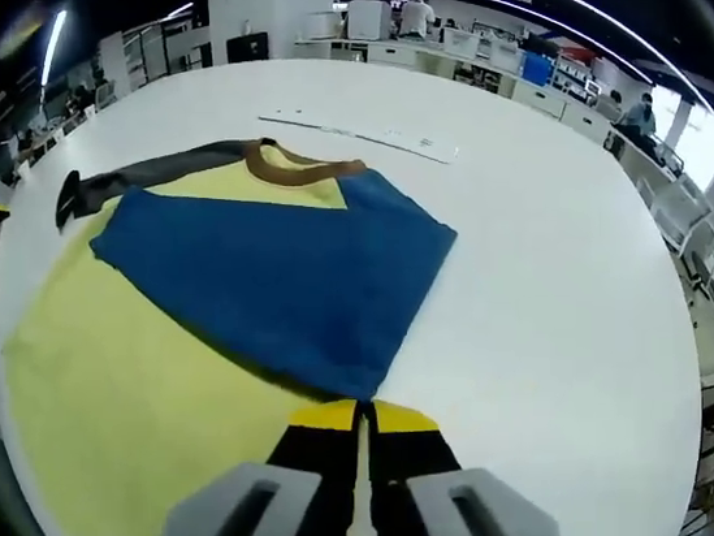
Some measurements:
<question>Could you tell me how far apart pixel <199, 319> and pixel <433, 362> really are, in millimeters?</question>
<answer>140</answer>
<question>Give me the range from the camera to pixel <386, 279>. (Unit: millimeters)</question>
<answer>168</answer>
<question>Find the distance between pixel <199, 319> and the camera. (Unit: millimeters)</question>
<answer>145</answer>
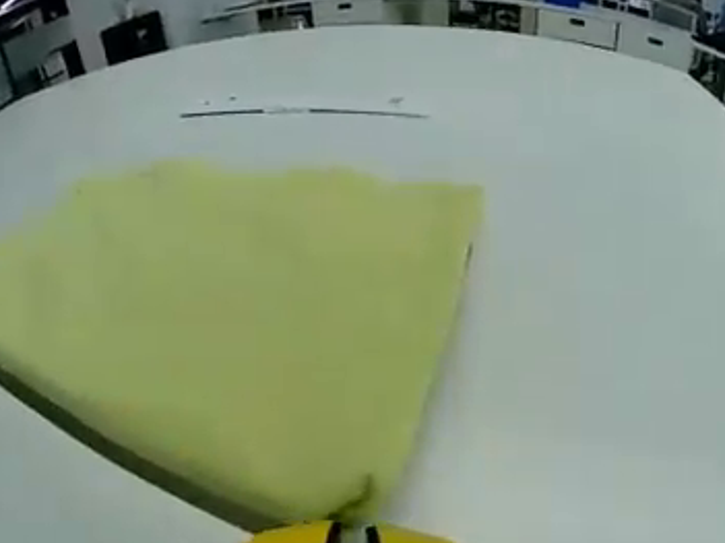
<question>Could you tell me how far apart pixel <71, 75> and pixel <124, 81> really are, in millimeters?</question>
<answer>2842</answer>
<question>Give me the range from the camera to pixel <523, 292>. (Unit: millimeters)</question>
<answer>198</answer>
<question>Find the distance between pixel <108, 370> and the camera. (Unit: millimeters)</question>
<answer>167</answer>
